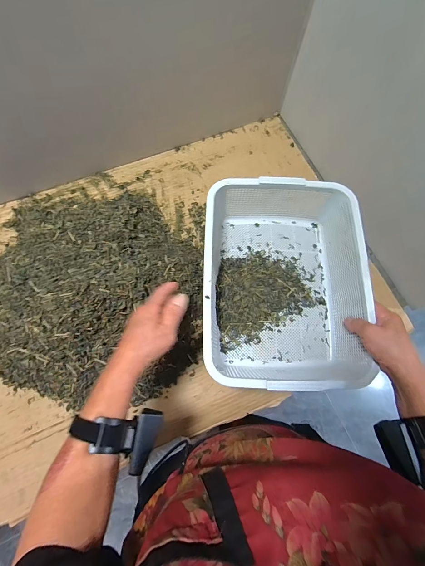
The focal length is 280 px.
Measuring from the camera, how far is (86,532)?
0.924 ft

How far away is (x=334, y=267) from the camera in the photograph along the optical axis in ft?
1.79

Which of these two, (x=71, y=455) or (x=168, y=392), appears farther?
(x=168, y=392)

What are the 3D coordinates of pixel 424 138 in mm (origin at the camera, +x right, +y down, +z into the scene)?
(338, -230, 450)

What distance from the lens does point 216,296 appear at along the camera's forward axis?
1.718 feet

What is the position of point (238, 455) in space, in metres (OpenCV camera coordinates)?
(0.031, 0.205, 0.334)

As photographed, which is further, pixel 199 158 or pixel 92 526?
pixel 199 158

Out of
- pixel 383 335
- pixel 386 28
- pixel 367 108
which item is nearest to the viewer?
pixel 383 335

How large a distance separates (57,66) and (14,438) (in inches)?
31.35

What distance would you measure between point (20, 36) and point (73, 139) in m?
0.21

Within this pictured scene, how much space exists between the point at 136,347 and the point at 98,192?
466 millimetres

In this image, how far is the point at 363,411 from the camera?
1.32 meters

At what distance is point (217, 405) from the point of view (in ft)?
1.77

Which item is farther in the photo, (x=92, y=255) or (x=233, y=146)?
(x=233, y=146)

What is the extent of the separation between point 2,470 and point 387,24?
3.233ft

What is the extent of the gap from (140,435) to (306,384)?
0.774ft

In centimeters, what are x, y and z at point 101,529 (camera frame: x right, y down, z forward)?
(-11.7, 25.9, 29.7)

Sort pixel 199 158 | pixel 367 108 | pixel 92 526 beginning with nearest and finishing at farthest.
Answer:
pixel 92 526 → pixel 367 108 → pixel 199 158

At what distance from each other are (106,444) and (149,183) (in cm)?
56.0

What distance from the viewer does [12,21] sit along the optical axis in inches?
22.59

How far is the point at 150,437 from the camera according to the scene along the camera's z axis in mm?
353

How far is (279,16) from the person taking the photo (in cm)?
64.9

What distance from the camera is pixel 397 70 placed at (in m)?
0.46
